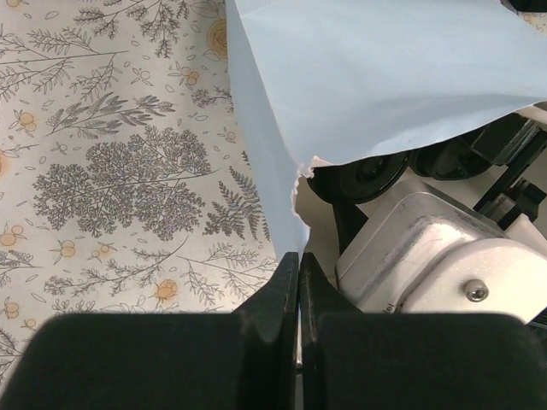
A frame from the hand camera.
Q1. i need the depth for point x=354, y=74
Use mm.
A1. 156 mm.

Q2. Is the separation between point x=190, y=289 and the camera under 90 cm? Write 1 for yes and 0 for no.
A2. 1

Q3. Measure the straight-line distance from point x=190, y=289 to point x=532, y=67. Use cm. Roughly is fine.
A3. 32 cm.

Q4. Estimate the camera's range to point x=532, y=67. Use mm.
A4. 157 mm.

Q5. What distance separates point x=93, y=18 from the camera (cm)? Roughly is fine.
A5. 35 cm.

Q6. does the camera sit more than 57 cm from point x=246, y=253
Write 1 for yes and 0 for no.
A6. 0

